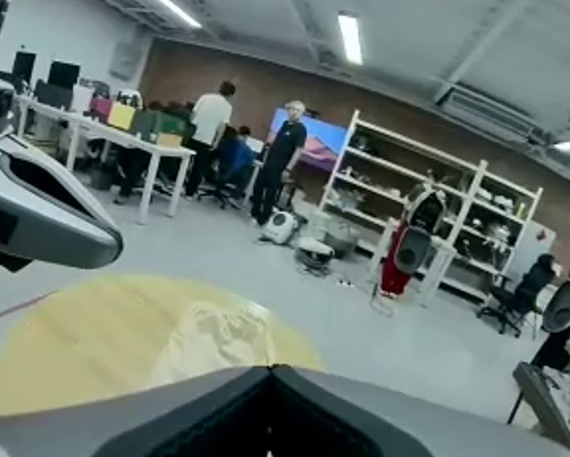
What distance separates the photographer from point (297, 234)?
4041mm

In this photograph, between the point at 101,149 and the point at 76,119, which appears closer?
the point at 76,119

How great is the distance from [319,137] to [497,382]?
153.75 inches

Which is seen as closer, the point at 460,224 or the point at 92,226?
the point at 92,226

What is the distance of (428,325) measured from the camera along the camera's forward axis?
9.419 feet

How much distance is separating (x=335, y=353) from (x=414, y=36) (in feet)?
11.19

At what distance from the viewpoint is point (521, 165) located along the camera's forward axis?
4018 mm

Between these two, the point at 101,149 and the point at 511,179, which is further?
the point at 511,179

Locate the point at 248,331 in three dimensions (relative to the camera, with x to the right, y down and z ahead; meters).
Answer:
(-0.073, 0.206, 0.578)

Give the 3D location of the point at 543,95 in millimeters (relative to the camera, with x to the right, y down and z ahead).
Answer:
(3091, -1551, 2730)

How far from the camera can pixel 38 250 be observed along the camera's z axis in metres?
0.13

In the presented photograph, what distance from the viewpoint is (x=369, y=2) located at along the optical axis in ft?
8.61

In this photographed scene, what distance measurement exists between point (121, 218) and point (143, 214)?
239 mm

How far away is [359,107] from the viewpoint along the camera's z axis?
4624mm

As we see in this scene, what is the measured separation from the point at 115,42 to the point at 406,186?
5973 mm

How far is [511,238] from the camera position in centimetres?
388.9

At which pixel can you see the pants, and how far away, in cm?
[208,319], 55.7 cm

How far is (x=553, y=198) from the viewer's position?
3.90m
